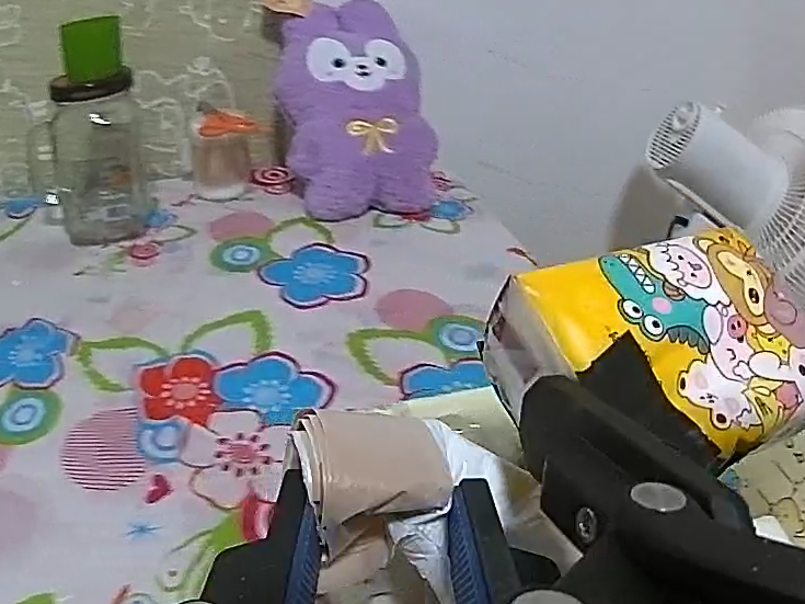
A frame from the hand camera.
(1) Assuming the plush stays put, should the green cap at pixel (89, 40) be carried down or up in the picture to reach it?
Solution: down
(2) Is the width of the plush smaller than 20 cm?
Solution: yes
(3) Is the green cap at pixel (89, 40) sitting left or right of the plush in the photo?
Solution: left
